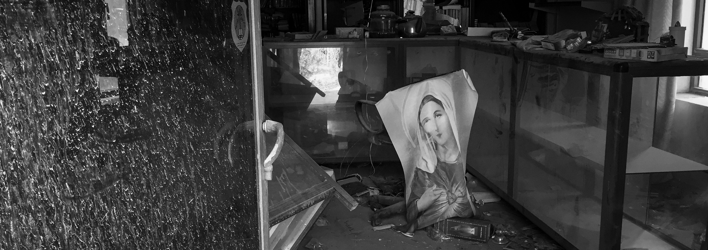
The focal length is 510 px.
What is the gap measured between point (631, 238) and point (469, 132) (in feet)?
2.84

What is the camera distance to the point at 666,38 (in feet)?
6.13

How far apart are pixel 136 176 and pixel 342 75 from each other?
2.96 meters

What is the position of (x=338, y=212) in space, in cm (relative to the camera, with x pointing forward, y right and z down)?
(288, -9, 50)

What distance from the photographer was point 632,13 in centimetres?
216

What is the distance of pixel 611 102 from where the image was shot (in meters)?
1.77

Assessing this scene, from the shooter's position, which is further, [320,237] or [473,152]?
[473,152]

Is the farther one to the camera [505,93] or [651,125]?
[505,93]

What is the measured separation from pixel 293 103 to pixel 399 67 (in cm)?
79

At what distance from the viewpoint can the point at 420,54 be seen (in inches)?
139

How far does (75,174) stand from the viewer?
571 mm

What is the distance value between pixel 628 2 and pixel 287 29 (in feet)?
12.2

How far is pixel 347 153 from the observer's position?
3.73m

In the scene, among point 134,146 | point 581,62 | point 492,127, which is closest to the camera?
point 134,146

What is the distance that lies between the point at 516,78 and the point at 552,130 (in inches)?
15.4

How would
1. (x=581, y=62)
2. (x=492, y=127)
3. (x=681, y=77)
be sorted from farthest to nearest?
(x=492, y=127) → (x=681, y=77) → (x=581, y=62)

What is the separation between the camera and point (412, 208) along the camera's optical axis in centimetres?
256

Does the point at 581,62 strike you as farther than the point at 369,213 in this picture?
No

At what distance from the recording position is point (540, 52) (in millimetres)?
2225

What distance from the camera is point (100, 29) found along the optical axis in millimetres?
586

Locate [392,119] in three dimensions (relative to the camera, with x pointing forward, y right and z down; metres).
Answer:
(2.46, 0.19, -0.03)

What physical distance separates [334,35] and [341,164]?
960mm

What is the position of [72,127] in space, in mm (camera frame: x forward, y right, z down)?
(564, -313, 3)
